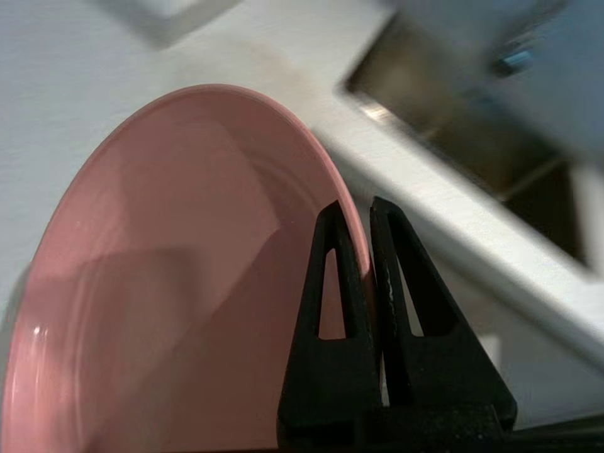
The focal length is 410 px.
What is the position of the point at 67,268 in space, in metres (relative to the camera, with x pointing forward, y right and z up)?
(0.207, -0.114, -0.021)

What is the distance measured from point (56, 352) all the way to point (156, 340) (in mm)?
47

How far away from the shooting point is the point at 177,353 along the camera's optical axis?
0.623 feet

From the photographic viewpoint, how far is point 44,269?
20.3 centimetres

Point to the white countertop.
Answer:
(4, 95)

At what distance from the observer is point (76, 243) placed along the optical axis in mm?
209

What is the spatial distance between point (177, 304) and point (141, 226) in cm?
4.4

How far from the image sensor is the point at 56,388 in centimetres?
19.6

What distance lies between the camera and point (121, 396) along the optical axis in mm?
196

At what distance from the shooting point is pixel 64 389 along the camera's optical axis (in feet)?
0.65

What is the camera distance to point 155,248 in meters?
0.20

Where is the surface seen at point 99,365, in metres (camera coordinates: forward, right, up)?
(0.202, -0.097, -0.067)

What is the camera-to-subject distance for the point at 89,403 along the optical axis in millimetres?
196

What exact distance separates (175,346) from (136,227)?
0.203 ft

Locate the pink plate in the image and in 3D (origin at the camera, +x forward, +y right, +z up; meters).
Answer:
(168, 263), at (0.199, -0.063, -0.018)
